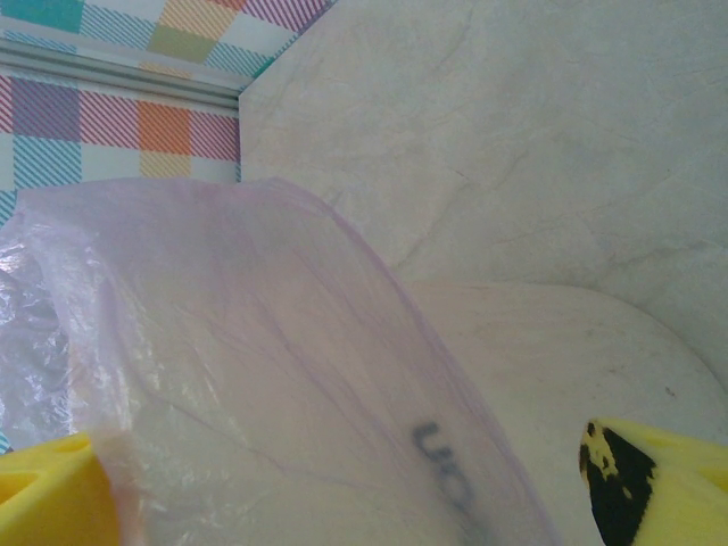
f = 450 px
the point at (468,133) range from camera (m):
0.39
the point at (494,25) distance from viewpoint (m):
0.37
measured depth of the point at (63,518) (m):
0.07
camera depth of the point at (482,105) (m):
0.38
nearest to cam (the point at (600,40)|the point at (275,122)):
point at (600,40)
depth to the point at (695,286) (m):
0.26
